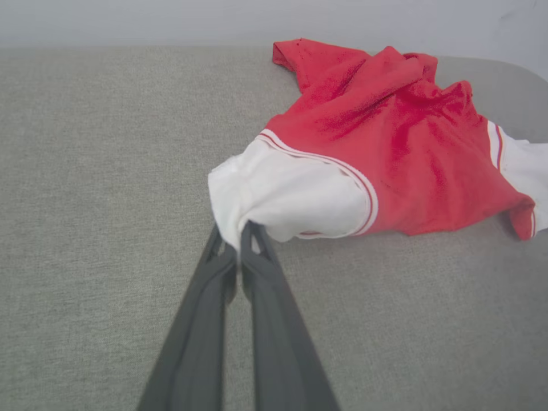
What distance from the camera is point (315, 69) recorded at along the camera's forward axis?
34.1 cm

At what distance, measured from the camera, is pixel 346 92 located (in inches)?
12.63

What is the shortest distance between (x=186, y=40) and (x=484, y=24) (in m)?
0.674

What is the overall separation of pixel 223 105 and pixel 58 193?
0.585 feet

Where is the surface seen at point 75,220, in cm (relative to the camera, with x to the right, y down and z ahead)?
(-15.5, 1.2, 20.5)

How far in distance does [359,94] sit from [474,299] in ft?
0.711

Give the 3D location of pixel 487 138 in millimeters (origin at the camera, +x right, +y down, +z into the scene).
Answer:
(244, -76, 328)

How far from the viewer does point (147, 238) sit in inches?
8.23

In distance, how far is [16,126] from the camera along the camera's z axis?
237mm

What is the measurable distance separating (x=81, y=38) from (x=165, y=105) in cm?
34.0

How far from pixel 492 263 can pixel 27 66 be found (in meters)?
0.535

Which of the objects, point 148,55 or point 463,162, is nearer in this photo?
point 463,162

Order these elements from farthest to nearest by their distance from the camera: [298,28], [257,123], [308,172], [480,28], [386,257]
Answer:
[480,28] > [298,28] > [257,123] > [386,257] > [308,172]

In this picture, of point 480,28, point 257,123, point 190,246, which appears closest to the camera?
point 190,246

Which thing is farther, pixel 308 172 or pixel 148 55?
pixel 148 55

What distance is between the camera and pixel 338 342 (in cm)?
21.0

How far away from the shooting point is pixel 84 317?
0.583 ft

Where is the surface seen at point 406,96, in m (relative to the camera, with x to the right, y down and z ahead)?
(0.156, -0.130, 0.336)

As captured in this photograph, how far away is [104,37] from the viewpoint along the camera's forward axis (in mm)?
461

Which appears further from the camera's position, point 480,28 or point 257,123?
point 480,28

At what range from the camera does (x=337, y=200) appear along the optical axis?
0.136m

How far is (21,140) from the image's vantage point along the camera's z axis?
23.1cm

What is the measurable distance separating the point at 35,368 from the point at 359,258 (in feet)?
0.793
